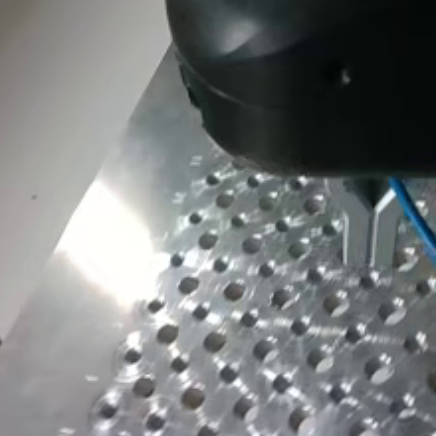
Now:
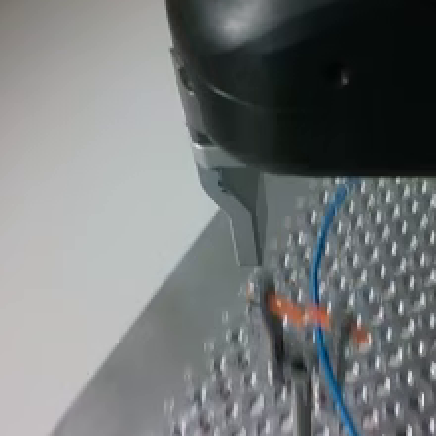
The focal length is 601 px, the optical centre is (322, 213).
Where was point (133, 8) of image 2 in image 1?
out of view
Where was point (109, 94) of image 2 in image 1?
out of view
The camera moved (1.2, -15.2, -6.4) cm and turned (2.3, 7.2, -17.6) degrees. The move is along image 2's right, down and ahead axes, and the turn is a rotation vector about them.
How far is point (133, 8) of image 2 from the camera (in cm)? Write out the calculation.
Same point in image 1: out of view, so can't triangulate
Depth ~ 58.8 cm
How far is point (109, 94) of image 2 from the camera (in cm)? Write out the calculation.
Same point in image 1: out of view, so can't triangulate
Depth ~ 50.9 cm
